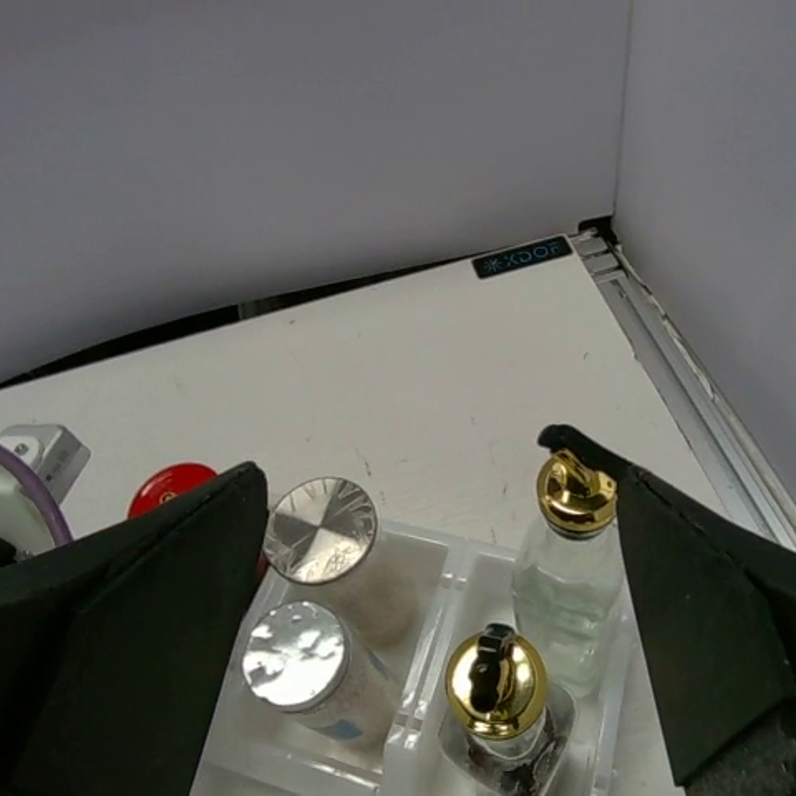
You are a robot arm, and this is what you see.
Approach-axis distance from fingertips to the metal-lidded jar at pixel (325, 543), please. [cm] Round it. The metal-lidded jar at pixel (325, 543): 10 cm.
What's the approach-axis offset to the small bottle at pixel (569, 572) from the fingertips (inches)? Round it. 2 in along the approach axis.
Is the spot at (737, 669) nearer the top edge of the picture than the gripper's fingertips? Nope.
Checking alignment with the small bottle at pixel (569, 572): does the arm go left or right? right
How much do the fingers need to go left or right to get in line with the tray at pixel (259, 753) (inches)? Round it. Estimate: 5 in left.
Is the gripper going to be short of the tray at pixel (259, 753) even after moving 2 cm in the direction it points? Nope.
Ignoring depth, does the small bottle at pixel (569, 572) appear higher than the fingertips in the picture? Nope.
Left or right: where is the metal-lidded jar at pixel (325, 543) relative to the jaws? The answer is left.
